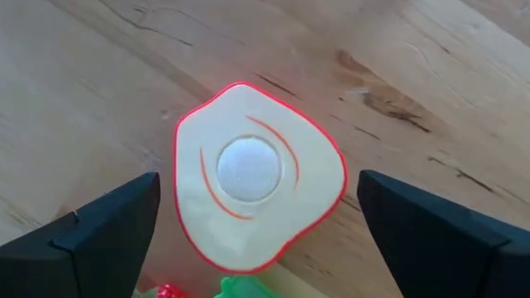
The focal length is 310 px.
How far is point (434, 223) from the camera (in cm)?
7.2
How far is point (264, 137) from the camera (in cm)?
9.9
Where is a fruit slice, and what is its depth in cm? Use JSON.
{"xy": [258, 176], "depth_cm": 9.7}
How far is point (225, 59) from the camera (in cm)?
12.7
